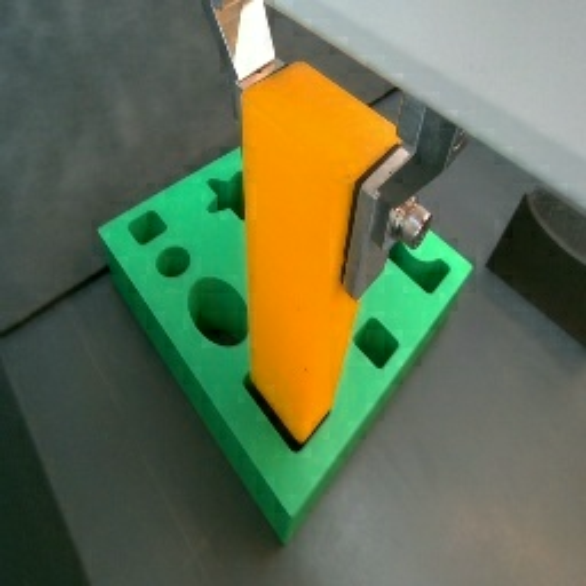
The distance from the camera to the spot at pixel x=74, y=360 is 29cm.
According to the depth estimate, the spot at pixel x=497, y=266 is 38cm from the camera.
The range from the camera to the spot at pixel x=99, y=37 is 32cm.
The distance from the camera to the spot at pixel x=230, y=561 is 23cm.
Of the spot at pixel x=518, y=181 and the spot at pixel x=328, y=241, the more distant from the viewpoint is the spot at pixel x=518, y=181.
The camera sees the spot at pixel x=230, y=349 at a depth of 25cm.
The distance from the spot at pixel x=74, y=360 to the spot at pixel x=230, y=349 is 14cm.
